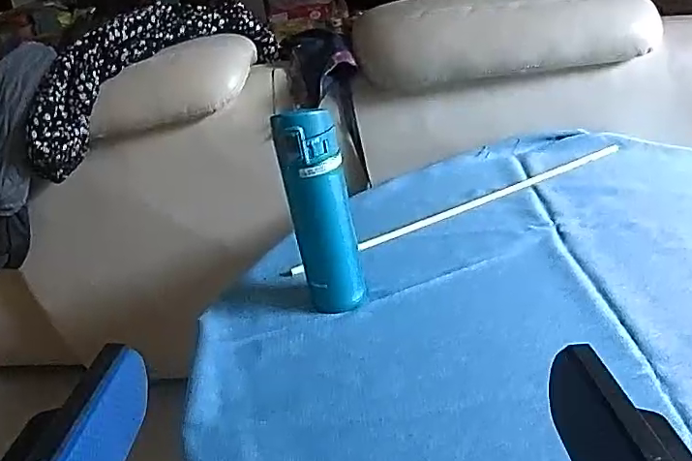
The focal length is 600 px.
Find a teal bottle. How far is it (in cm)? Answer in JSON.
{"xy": [321, 206], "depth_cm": 57.5}
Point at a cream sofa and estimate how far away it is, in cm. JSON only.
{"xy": [442, 109], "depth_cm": 95.5}
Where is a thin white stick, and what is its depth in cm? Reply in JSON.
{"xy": [491, 197], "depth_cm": 81.3}
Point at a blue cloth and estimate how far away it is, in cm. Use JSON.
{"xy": [474, 432], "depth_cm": 44.5}
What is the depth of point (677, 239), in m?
0.631
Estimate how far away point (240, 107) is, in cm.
99.6
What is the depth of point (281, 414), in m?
0.502
